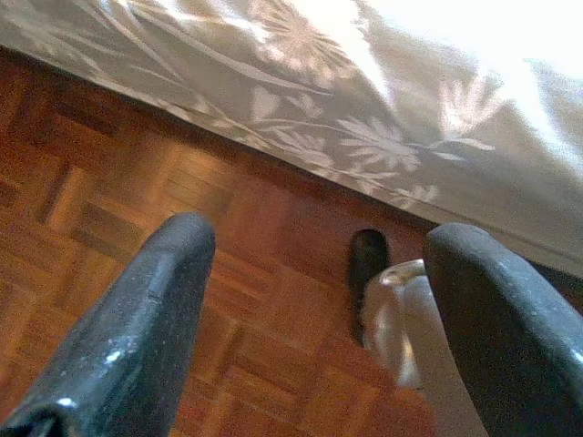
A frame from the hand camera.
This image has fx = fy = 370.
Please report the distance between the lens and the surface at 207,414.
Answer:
0.701 meters
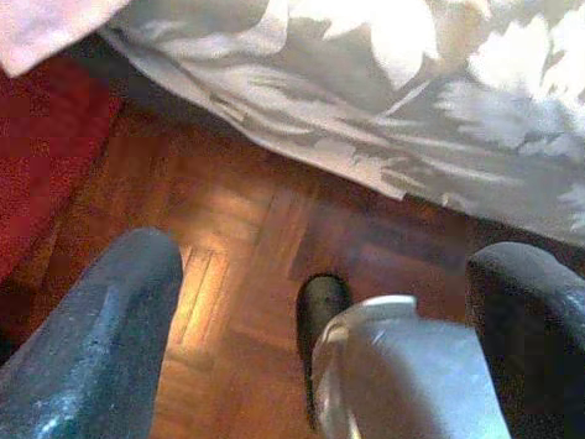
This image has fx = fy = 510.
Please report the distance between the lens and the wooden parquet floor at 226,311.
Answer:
0.628 meters
